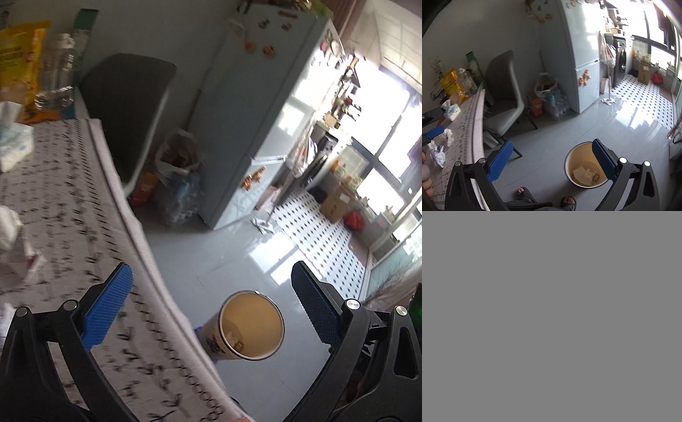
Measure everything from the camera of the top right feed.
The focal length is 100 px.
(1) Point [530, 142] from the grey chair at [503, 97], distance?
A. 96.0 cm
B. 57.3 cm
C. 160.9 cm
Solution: B
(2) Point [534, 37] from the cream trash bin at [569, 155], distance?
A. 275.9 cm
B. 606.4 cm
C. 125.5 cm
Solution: C
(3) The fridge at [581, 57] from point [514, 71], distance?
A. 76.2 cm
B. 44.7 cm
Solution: A
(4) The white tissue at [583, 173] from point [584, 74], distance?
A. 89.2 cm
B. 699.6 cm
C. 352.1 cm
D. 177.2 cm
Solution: A
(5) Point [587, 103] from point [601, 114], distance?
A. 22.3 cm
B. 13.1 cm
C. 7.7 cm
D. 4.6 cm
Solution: A
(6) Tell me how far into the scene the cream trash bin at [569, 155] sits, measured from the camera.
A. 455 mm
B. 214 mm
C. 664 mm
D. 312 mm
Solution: A
